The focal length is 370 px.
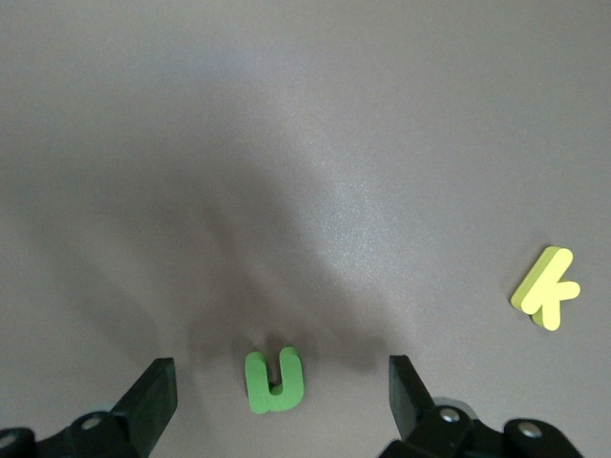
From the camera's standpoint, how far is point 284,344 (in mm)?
157

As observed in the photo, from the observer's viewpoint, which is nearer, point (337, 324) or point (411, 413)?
point (411, 413)

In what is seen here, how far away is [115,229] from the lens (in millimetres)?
146

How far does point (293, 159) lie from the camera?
0.495 ft

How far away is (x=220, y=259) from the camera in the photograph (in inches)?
5.95

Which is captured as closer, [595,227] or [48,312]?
[48,312]

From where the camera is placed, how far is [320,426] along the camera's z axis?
0.530ft

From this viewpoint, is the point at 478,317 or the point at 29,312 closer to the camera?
the point at 29,312

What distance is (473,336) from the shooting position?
0.544ft

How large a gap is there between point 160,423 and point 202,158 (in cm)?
10.1

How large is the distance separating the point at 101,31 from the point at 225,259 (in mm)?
99

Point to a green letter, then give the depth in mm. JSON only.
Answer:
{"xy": [291, 383], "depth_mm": 152}

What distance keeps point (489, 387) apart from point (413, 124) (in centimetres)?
12.4

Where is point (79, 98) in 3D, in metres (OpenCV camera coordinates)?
(-0.087, -0.051, 0.140)

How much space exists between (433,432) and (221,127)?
0.127 metres

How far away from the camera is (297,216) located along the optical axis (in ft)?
0.502

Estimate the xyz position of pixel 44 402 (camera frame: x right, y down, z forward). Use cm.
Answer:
(-10.7, 7.0, 14.8)

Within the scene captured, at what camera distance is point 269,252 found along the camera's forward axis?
0.502 ft
